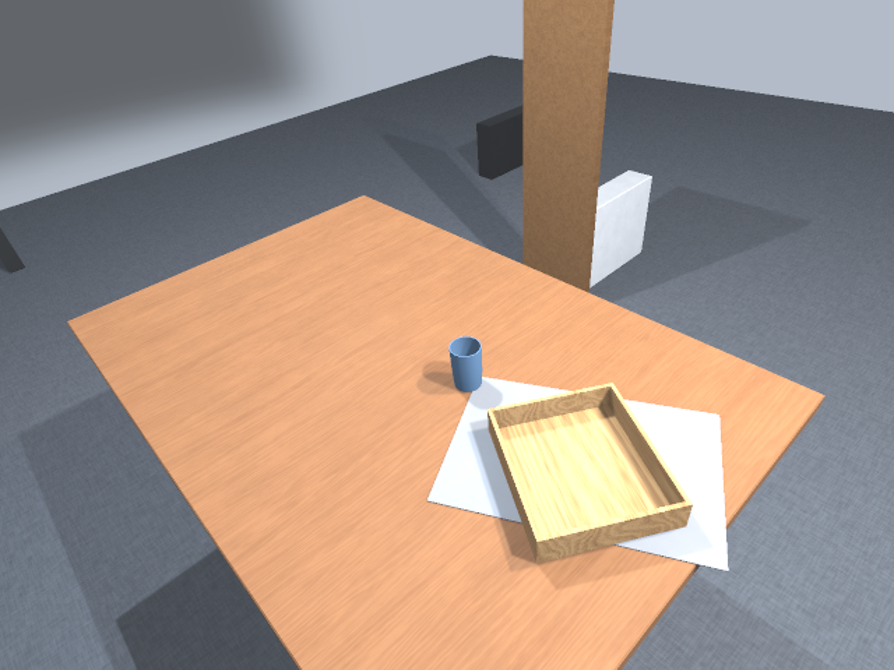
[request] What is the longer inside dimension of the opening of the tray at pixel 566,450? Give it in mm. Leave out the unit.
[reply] 207
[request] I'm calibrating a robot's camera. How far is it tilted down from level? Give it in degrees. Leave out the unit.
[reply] 38
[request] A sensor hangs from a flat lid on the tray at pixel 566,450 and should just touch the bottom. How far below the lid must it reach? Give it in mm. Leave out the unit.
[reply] 40
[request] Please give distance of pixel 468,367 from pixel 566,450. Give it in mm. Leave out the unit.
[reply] 193
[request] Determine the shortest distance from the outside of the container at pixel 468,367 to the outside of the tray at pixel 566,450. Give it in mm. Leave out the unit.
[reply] 86
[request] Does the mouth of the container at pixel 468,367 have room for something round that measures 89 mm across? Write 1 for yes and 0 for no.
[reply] 0
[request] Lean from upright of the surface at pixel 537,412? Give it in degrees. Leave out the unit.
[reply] 1
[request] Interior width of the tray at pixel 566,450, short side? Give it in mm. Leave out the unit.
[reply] 180
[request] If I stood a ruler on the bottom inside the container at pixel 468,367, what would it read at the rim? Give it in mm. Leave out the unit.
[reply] 73
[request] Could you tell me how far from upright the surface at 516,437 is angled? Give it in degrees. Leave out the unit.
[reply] 90
